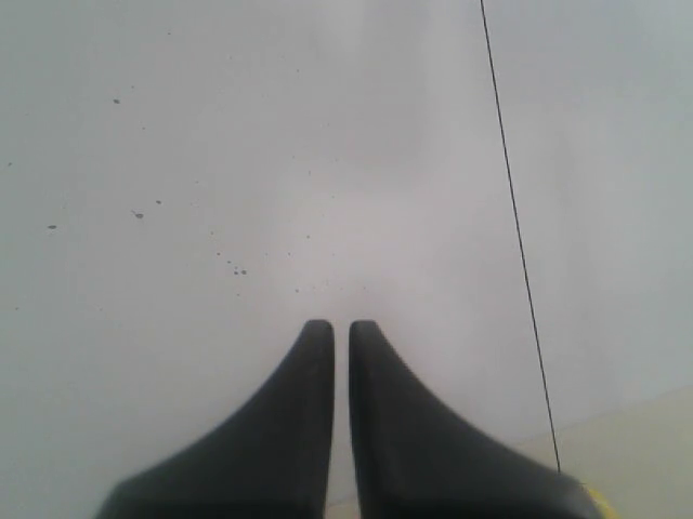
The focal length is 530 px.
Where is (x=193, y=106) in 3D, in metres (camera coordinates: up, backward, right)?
(0.159, -0.660, -0.187)

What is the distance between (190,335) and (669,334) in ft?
2.27

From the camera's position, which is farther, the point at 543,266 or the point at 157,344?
the point at 543,266

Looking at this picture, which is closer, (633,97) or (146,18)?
(146,18)

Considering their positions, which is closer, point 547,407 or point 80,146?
point 80,146

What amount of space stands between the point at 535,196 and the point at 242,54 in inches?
17.47

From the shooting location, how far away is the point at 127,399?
605mm

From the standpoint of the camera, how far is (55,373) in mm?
591

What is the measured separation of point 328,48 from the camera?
0.71 metres

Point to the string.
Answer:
(520,238)

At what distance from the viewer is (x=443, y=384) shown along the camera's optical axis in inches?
27.74

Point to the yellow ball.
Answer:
(598,500)

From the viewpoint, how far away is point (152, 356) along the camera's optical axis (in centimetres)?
61.7

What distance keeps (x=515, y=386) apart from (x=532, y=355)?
49 millimetres

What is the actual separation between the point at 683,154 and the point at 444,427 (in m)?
0.91

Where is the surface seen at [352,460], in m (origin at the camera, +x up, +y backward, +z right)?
(-0.034, -0.080, 0.001)

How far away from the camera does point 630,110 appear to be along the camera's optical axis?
80.6cm

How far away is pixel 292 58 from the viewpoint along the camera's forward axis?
697 millimetres

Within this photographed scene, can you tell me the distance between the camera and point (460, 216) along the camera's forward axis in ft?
2.38
